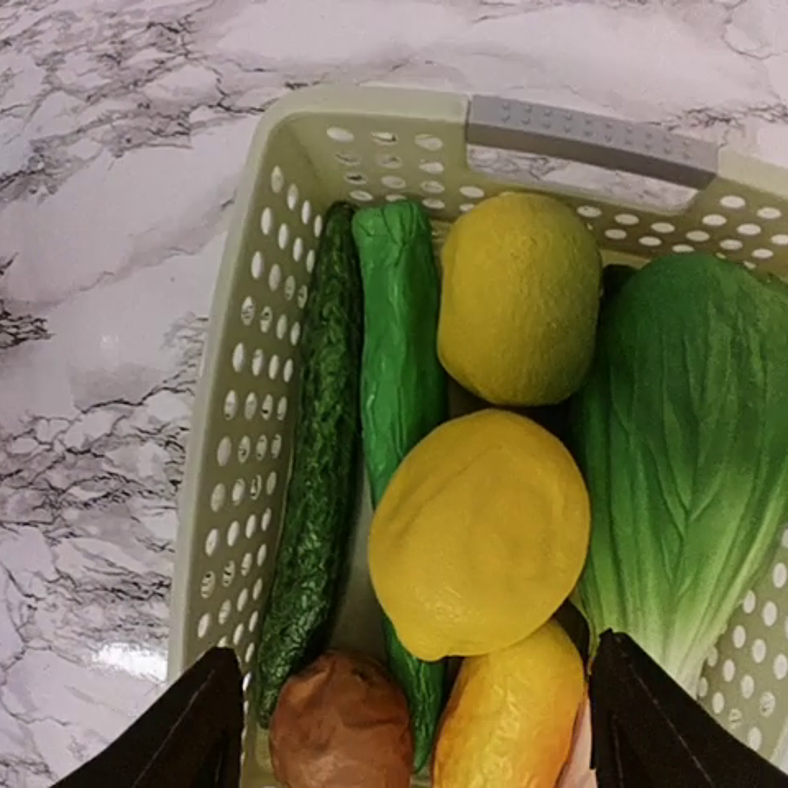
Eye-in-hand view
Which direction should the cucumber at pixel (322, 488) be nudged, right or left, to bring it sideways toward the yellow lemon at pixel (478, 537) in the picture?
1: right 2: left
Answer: 1
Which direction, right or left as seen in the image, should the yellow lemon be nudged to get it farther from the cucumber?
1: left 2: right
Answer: 2
